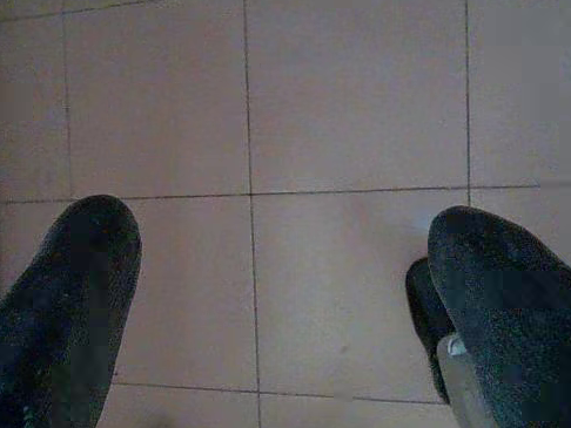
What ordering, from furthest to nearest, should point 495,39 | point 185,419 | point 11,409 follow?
point 185,419 → point 495,39 → point 11,409

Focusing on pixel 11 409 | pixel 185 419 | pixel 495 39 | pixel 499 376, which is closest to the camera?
pixel 11 409

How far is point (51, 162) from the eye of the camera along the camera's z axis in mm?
766

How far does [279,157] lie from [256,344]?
28.0 centimetres

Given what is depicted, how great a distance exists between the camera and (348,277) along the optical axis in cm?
67.5

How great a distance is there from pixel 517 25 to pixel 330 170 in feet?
0.980

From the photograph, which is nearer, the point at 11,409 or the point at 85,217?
the point at 11,409

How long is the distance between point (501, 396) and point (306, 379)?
65.5cm

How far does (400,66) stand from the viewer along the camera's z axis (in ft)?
2.112

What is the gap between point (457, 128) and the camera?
0.635 m

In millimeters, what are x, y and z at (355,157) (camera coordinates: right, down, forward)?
(96, -78, 664)

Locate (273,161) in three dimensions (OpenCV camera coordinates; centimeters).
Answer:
(-1.8, -7.6, 68.7)

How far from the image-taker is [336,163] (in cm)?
66.9

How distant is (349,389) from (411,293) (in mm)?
170

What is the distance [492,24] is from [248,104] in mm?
339

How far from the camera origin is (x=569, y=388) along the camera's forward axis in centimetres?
6.3

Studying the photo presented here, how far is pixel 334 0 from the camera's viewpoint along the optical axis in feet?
2.147

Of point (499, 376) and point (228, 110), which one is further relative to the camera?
point (228, 110)

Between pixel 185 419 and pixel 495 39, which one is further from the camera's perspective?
pixel 185 419

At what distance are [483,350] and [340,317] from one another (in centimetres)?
61.3

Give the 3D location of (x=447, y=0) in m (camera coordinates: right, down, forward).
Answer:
(0.210, -0.279, 0.627)

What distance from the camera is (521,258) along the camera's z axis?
0.077 meters

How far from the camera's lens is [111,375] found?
8.7 cm
